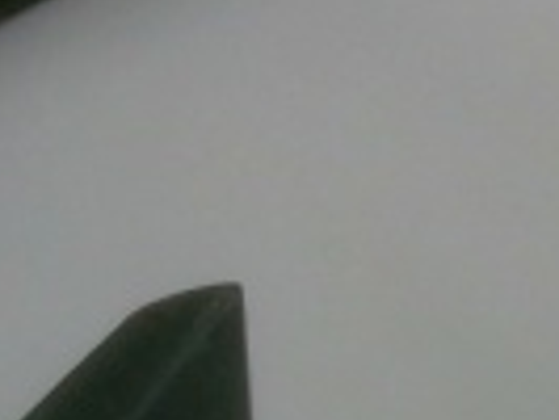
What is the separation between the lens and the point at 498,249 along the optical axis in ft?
0.898

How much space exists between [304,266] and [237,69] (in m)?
0.118

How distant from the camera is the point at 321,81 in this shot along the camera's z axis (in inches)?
14.21

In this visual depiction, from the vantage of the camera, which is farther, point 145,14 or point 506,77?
point 145,14

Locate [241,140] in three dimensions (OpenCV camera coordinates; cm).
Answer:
(-1.2, -2.5, 34.7)

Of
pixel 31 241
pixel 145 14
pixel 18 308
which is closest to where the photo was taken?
pixel 18 308

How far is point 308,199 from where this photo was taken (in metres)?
0.315

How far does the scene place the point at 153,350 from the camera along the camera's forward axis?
0.087 m

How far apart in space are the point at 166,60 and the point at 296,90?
0.066 meters

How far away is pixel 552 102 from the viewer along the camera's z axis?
31.6 centimetres

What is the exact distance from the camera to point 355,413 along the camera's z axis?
24.7 cm

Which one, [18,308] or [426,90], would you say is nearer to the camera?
[18,308]

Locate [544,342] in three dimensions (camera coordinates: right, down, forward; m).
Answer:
(0.074, 0.037, 0.245)

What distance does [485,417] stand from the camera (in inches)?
9.19

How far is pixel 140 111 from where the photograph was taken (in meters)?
0.377

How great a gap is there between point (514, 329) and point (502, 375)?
0.016 metres

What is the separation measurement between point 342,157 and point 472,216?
5.8 centimetres

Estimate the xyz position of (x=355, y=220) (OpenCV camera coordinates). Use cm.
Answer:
(2.6, 0.4, 30.1)

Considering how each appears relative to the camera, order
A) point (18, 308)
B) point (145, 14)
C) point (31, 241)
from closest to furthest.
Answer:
point (18, 308) < point (31, 241) < point (145, 14)

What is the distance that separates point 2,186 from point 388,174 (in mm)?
145

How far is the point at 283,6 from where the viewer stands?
16.04 inches

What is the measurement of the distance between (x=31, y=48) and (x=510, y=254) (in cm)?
25.0
